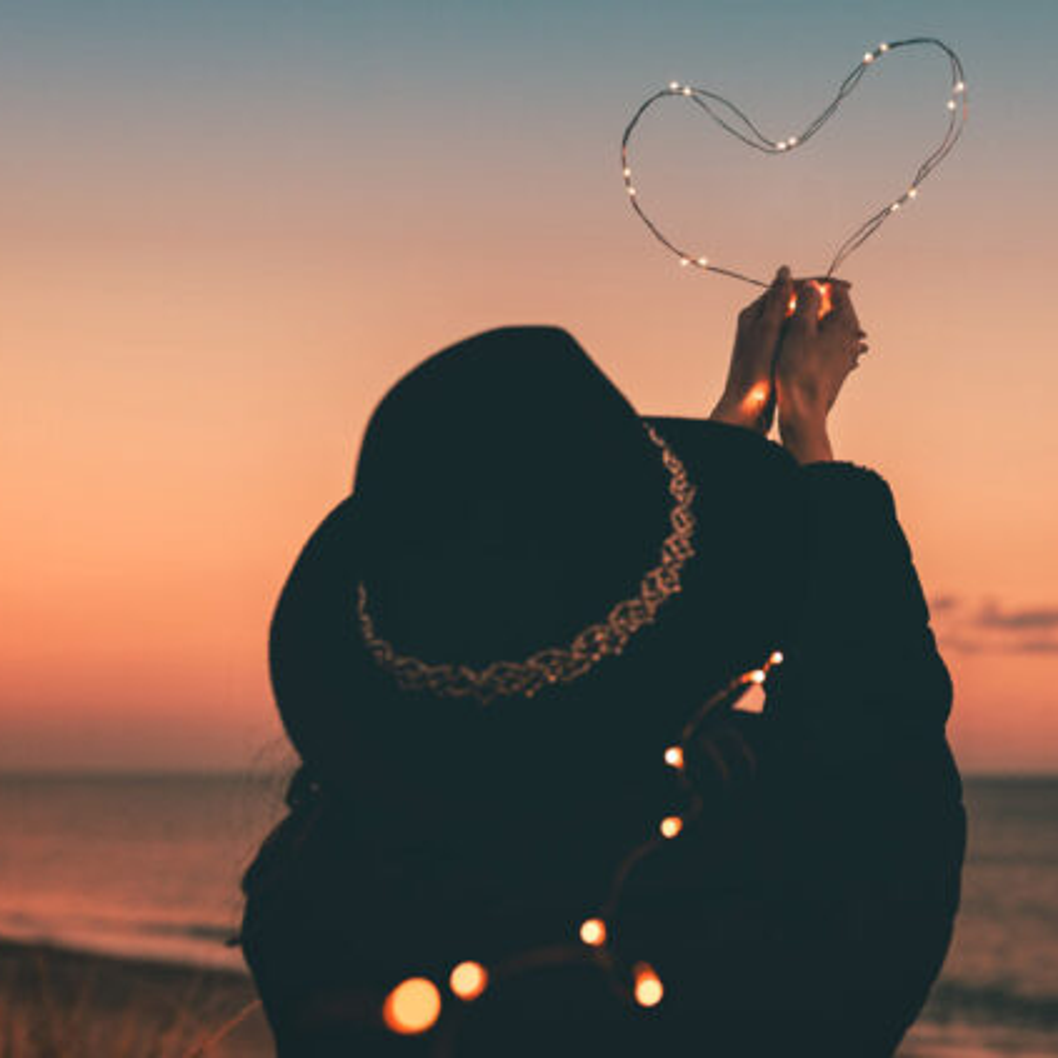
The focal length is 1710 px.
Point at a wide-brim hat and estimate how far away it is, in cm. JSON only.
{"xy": [526, 579], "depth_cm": 107.3}
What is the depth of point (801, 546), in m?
1.13
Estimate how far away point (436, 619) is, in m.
1.08
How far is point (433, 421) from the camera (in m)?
1.10
